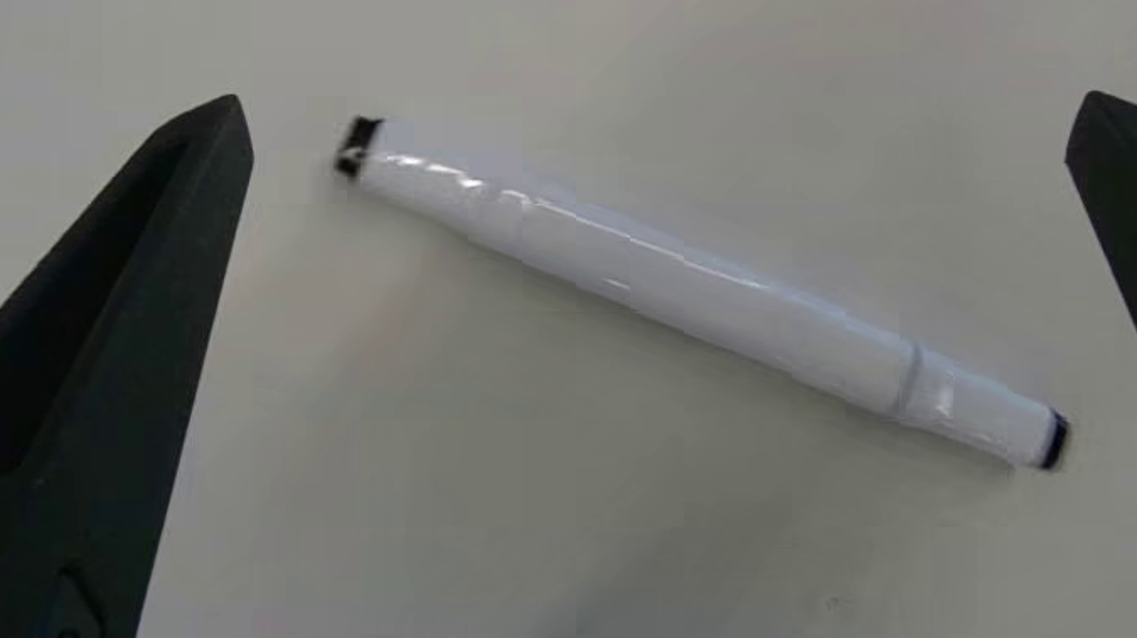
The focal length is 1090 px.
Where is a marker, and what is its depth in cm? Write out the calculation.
Location: (519, 216)
Edges: (346, 140), (1061, 449)
Span in the image = √((1061 - 346)² + (449 - 140)²) = 779 px
Actual span ≈ 15.4 cm
Depth = focal length × actual span / span in the image = 1090 × 15.4 / 779 = 21.5 cm
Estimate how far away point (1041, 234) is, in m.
0.223
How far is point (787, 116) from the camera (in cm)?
21.9
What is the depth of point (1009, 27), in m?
0.225
